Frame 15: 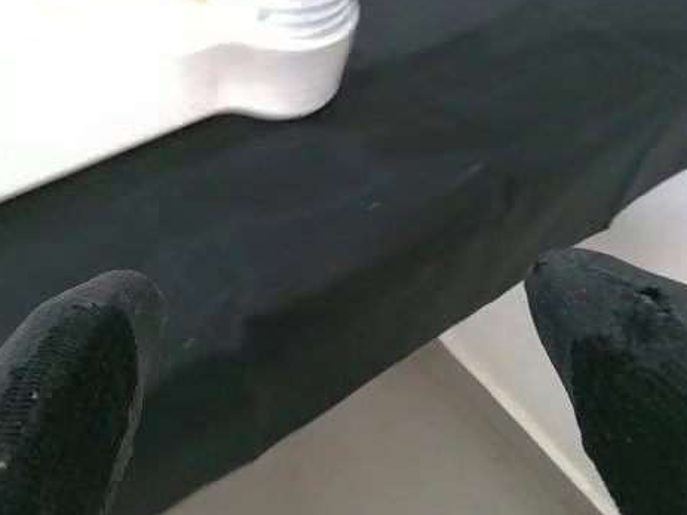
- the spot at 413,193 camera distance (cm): 26.4
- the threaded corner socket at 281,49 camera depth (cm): 24.1
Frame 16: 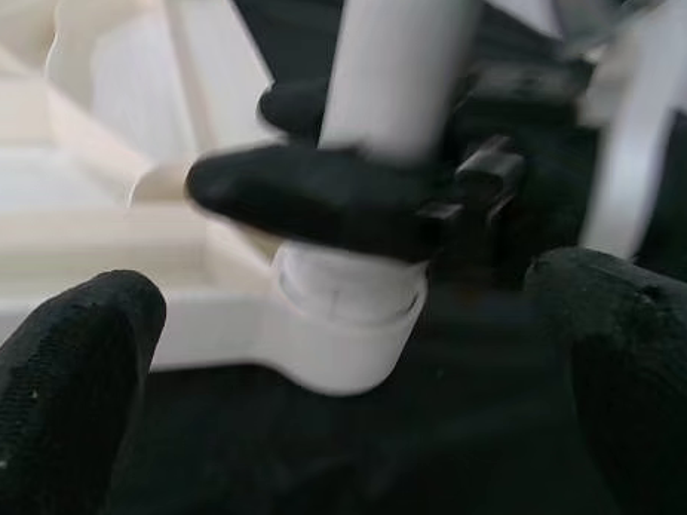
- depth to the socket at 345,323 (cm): 21.0
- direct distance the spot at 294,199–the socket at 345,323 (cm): 6.6
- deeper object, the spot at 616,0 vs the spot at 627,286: spot at 616,0
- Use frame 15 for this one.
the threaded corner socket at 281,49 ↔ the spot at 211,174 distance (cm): 5.8
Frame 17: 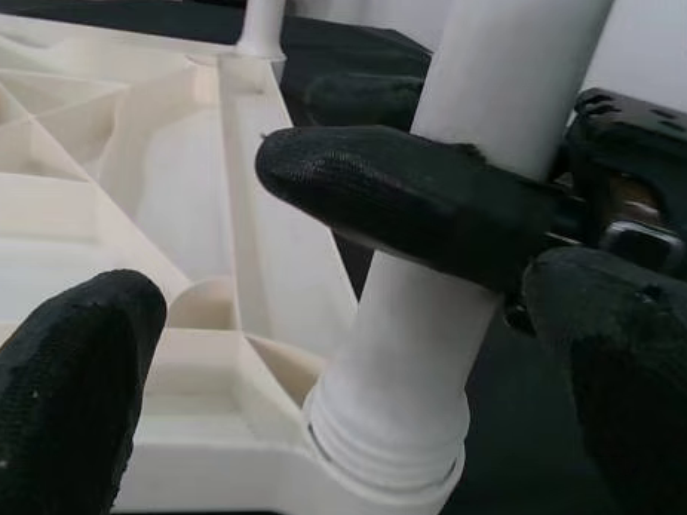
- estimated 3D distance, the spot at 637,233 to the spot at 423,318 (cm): 6.1
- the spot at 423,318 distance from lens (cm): 17.3
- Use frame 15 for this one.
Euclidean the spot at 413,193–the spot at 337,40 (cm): 7.1
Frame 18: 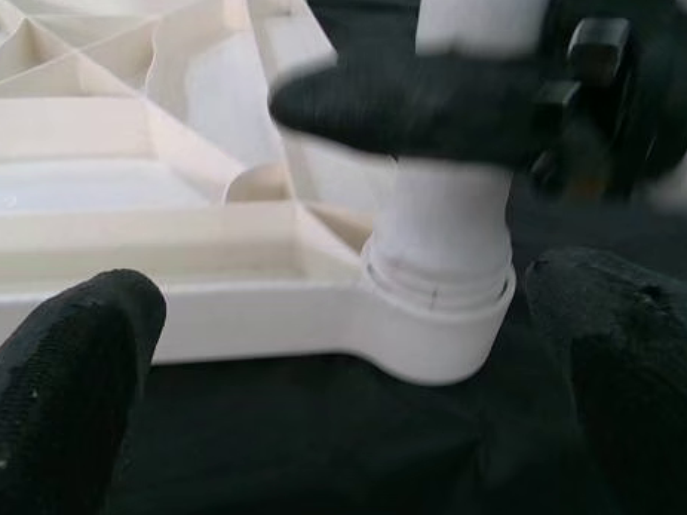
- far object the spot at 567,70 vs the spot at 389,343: spot at 389,343
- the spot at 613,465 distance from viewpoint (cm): 8.0
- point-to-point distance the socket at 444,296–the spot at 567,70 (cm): 8.6
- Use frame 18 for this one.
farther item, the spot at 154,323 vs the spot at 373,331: spot at 373,331
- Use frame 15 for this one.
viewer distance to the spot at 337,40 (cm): 24.5
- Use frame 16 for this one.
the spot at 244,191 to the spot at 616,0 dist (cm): 9.7
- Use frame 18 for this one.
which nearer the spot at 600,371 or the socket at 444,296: spot at 600,371
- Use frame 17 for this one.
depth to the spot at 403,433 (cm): 19.6
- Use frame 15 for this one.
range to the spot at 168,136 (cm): 24.3
